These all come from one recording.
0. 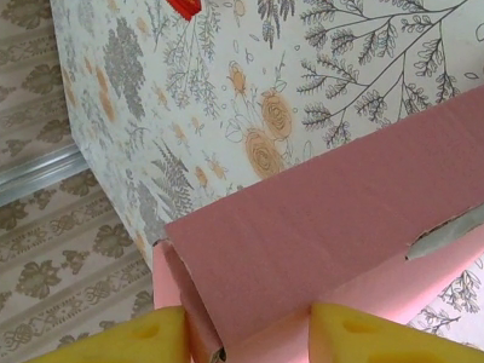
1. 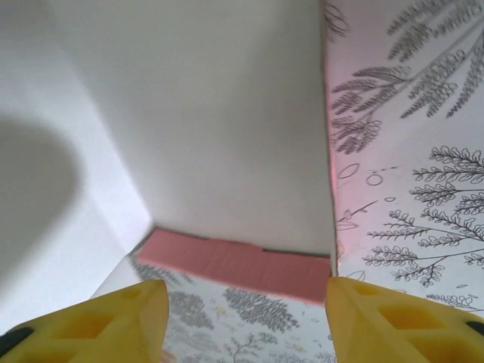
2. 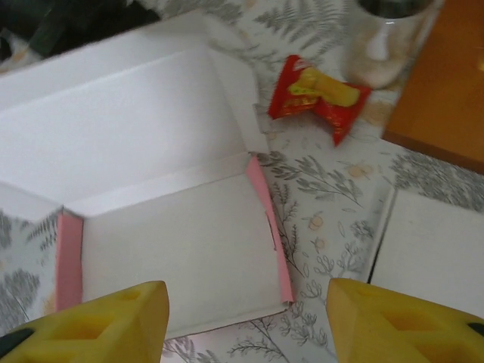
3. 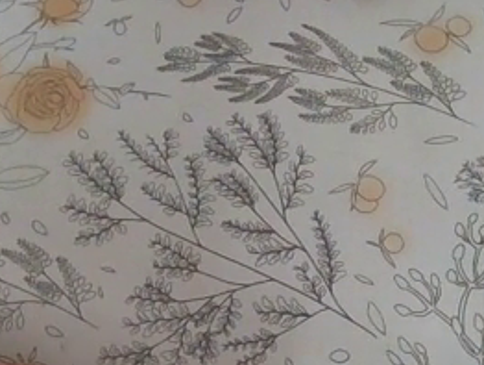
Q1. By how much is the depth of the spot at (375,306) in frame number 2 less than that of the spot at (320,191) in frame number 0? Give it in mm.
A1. 33 millimetres

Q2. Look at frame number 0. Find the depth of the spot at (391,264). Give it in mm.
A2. about 101 millimetres

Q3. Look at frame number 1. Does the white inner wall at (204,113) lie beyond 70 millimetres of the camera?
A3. yep

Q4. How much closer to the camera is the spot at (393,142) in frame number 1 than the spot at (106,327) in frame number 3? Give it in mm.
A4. 125 millimetres

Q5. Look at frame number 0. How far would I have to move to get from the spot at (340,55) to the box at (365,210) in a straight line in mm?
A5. about 127 millimetres

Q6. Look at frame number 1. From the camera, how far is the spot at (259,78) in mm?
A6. about 120 millimetres

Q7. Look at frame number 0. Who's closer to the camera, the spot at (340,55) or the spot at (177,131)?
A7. the spot at (340,55)

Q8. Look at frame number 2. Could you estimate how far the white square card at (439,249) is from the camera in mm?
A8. about 211 millimetres

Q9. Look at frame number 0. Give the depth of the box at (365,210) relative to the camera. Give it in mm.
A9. about 103 millimetres

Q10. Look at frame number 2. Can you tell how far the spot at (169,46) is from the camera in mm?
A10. about 154 millimetres

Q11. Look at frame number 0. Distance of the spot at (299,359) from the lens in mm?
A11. about 115 millimetres

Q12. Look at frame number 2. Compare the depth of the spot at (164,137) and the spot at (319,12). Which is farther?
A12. the spot at (319,12)

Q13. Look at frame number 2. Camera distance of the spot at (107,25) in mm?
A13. about 169 millimetres

